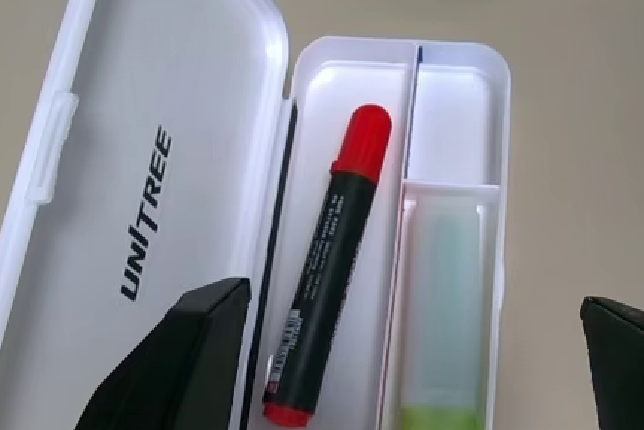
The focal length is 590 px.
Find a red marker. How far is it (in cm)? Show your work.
Location: (325, 284)
Endpoints: (282, 425), (371, 105)
Apparent size = sqrt((371 - 282)^2 + (425 - 105)^2) = 332 px
True size ≈ 12.5 cm
Depth = focal length * true size / apparent size = 590 * 12.5 / 332 = 22.2 cm
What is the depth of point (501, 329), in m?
0.212
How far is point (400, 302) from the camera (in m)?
0.215
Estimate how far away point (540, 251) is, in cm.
21.9
